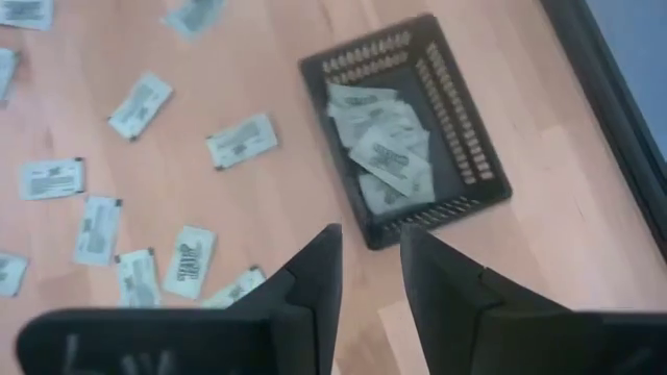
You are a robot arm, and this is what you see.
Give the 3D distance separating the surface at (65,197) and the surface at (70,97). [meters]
0.10m
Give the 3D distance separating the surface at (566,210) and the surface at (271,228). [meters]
0.26m
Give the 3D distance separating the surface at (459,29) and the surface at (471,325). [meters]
0.32m
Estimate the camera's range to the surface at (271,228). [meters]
0.30m
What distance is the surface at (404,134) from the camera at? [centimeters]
29cm
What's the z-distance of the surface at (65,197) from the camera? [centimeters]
31cm
